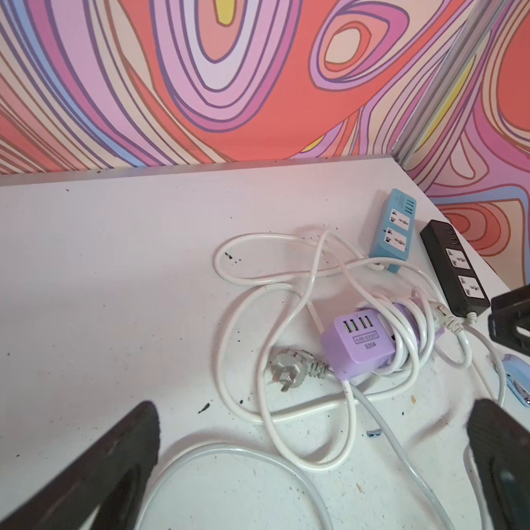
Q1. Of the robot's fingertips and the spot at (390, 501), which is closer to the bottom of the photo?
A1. the spot at (390, 501)

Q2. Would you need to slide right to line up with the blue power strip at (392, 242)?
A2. yes

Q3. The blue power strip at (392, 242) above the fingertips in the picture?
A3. yes

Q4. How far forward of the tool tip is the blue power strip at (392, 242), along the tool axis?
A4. 0.373 metres

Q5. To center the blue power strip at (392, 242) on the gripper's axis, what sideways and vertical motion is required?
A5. right 0.122 metres; down 0.137 metres

